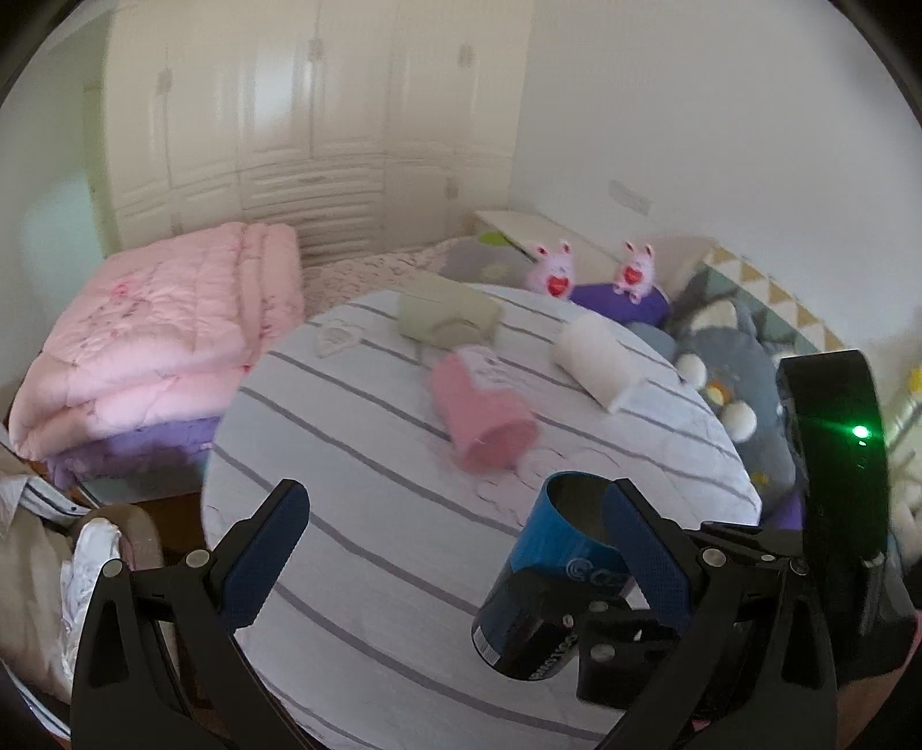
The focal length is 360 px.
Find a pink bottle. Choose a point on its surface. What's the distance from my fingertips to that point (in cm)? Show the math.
Where the fingertips would meet: pixel (452, 473), depth ~ 13.1 cm
Pink bottle: pixel (491, 423), depth ~ 25.0 cm
Forward = object depth - fingertip depth = 25.0 - 13.1 = 11.9 cm
Right of the fingertips ~ 2.7 cm
Down from the fingertips ~ -0.4 cm
Straight-line distance = sqrt(forward**2 + right**2 + down**2) = sqrt(11.9**2 + 2.7**2 + (-0.4)**2) = 12.2 cm
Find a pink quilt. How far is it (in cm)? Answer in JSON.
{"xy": [161, 337], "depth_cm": 59.7}
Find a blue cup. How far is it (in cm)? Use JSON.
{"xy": [562, 540], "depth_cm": 12.4}
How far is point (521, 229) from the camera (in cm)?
152.2
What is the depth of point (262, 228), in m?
1.211
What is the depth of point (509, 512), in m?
0.257
